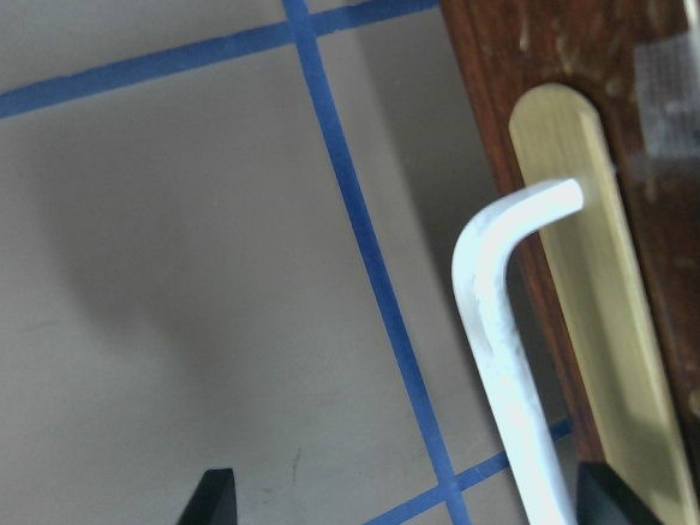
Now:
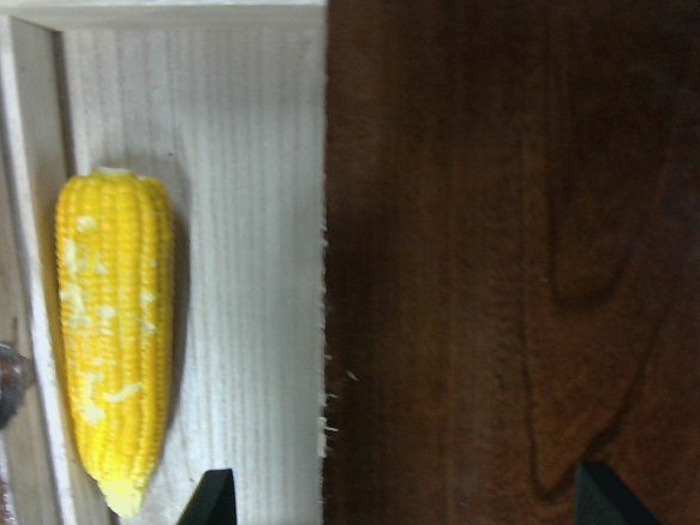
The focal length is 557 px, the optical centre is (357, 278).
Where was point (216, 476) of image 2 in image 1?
on the gripper
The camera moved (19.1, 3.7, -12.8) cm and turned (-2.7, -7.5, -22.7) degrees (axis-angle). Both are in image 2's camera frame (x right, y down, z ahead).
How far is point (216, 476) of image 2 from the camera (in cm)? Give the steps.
Match in image 1: it moves with the camera, so can't triangulate
Estimated depth ≈ 13.9 cm
